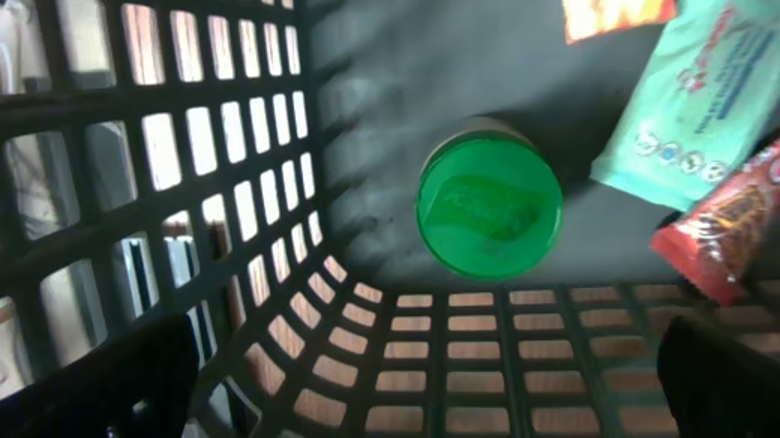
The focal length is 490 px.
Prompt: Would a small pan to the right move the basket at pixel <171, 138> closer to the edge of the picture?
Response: yes

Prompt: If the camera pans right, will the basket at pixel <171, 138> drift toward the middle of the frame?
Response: no

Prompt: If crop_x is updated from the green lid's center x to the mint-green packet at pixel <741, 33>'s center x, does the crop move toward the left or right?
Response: right

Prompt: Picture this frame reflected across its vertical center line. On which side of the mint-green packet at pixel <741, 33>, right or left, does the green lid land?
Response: right

